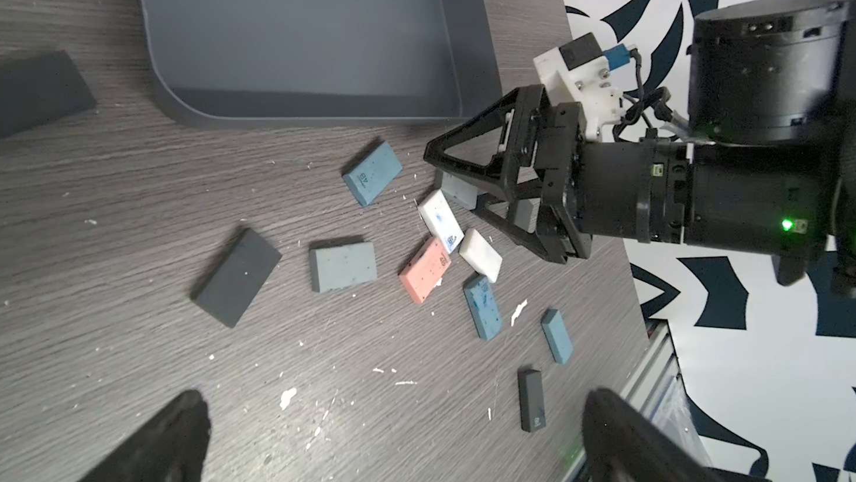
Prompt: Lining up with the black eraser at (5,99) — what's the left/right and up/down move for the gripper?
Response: Left: 16.1 centimeters, up: 4.6 centimeters

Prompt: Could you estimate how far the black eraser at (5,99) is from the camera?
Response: Around 16.4 centimeters

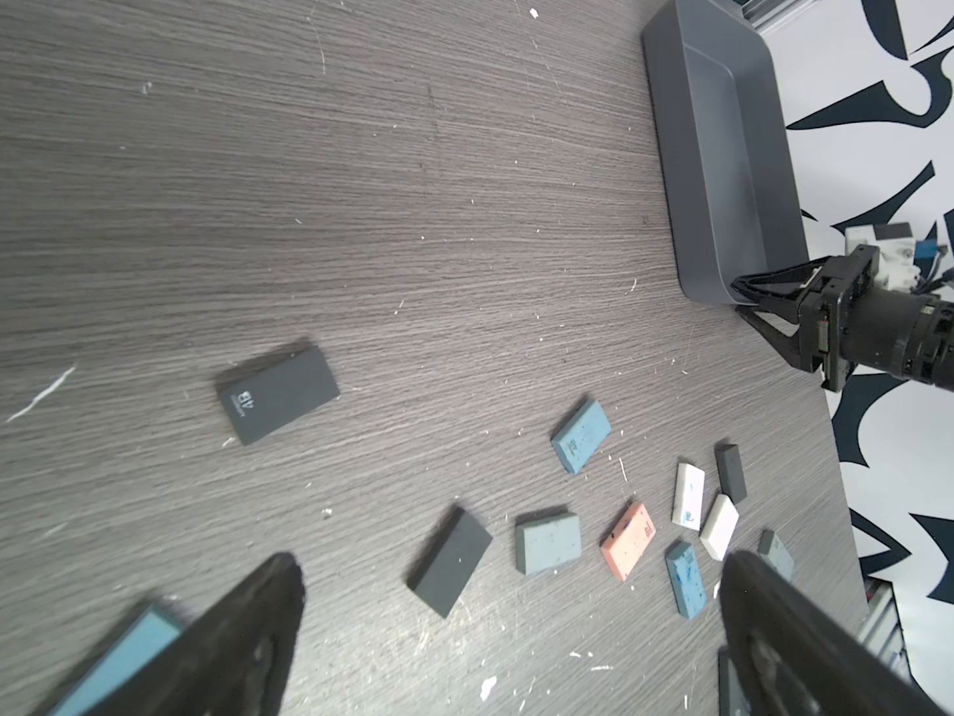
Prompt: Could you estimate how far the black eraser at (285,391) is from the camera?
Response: Around 19.9 centimeters

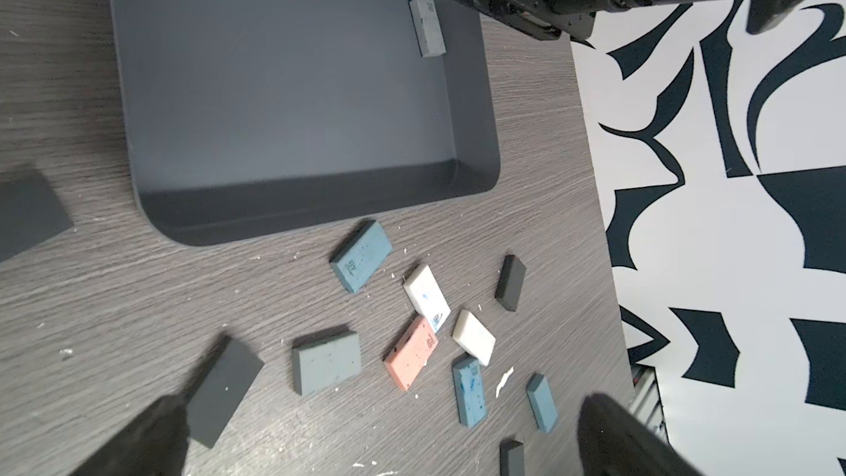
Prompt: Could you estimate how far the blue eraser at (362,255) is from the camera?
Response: Around 28.2 centimeters

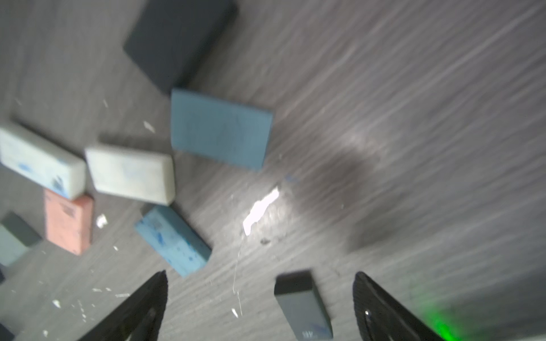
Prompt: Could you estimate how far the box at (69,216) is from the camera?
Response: Around 12.4 centimeters

